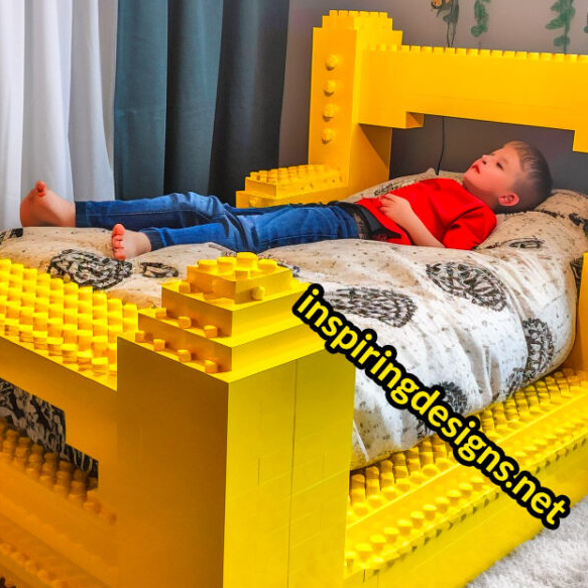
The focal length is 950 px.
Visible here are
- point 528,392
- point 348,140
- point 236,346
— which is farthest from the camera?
point 348,140

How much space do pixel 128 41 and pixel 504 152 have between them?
3.50ft

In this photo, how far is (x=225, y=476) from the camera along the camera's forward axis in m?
1.11

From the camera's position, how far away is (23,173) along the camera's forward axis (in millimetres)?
2483

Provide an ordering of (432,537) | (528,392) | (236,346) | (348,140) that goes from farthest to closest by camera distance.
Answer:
1. (348,140)
2. (528,392)
3. (432,537)
4. (236,346)

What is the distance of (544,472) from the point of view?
1.78m

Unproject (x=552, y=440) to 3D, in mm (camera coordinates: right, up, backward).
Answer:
(492, -278, -1817)

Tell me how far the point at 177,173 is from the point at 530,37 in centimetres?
108

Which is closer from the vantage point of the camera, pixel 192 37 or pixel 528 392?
pixel 528 392

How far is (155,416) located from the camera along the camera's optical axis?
1.18 m

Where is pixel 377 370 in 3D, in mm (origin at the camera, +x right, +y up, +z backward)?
(118, -108, -1340)

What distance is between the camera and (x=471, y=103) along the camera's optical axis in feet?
8.51

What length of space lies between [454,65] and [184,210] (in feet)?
3.08

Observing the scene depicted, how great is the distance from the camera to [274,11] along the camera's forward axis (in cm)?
301

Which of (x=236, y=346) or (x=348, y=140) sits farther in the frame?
(x=348, y=140)

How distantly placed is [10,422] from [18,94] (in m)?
1.02

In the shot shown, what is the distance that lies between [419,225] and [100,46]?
101cm

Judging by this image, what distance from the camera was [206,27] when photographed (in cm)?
275

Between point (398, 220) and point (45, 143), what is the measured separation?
3.09 ft

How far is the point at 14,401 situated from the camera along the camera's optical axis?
5.21 feet

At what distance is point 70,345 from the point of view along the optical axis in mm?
1393

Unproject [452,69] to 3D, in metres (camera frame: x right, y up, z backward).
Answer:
(0.44, 0.62, -2.61)

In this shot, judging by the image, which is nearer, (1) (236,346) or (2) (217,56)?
(1) (236,346)
